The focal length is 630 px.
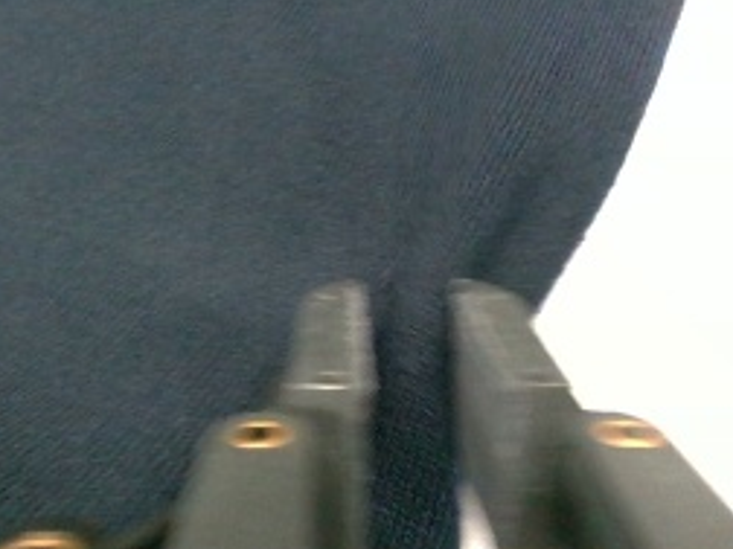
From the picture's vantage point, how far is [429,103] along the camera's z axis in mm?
123

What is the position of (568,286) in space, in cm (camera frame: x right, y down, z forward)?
(3.7, 0.2, 11.7)

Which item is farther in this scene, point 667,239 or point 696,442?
point 667,239

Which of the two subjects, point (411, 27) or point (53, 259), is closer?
point (53, 259)

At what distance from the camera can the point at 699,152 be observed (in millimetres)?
140

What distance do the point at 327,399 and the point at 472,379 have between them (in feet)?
0.067

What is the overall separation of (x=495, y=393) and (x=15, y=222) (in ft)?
0.316

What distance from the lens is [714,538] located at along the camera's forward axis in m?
0.051

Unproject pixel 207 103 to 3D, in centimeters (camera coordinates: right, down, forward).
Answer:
(-3.3, -3.6, 13.3)

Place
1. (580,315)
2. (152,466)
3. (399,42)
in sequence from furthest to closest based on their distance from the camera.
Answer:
1. (399,42)
2. (580,315)
3. (152,466)

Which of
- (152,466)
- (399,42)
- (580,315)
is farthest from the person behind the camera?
(399,42)

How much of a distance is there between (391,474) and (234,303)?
3.7cm

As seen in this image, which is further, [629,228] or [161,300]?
[629,228]

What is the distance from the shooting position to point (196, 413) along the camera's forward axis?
9.6 centimetres

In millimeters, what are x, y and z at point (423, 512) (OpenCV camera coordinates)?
(8, 33, 88)

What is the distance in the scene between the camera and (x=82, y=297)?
107 millimetres

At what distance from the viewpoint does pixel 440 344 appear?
9.5cm

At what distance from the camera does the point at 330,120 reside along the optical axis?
0.125m

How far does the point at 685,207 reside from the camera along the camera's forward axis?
0.136 meters

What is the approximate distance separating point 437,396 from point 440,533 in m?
0.019

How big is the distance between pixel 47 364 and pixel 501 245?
0.251 ft

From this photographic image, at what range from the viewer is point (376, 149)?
119mm

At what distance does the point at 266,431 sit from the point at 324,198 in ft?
0.183
